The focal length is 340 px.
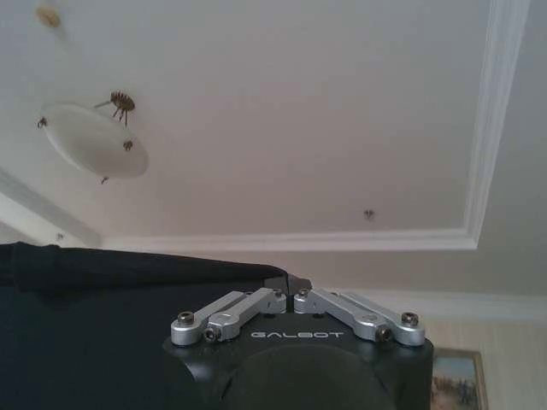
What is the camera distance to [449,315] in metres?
3.107

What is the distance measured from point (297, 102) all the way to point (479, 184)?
118.0cm

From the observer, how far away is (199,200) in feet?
9.205

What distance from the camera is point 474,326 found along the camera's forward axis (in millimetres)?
2986

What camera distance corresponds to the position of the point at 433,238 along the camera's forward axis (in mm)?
2556

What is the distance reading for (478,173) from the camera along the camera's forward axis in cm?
190.9

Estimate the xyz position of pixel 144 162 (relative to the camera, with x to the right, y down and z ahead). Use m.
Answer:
(-0.679, -0.242, 1.815)

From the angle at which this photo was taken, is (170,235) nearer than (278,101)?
No

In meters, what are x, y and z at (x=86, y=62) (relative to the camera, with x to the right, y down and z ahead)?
(-0.995, -0.786, 1.802)

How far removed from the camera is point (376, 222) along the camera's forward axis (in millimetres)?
2599

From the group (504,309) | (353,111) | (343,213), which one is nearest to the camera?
(353,111)

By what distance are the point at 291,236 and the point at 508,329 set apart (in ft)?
6.717

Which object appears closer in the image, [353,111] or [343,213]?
[353,111]

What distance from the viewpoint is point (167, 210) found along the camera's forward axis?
305.5cm

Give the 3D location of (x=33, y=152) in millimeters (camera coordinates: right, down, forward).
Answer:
(-1880, -436, 2641)

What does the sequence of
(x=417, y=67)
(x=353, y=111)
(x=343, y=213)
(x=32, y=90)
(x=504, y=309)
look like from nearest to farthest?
(x=417, y=67)
(x=353, y=111)
(x=32, y=90)
(x=343, y=213)
(x=504, y=309)

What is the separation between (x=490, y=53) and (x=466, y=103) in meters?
0.265

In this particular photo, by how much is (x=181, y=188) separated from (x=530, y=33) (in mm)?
2278

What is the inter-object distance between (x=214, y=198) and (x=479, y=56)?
6.477 feet

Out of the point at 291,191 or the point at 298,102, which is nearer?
the point at 298,102

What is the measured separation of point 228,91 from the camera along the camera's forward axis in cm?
180.1

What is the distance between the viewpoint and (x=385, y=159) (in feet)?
6.594

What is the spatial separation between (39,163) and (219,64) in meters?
2.024
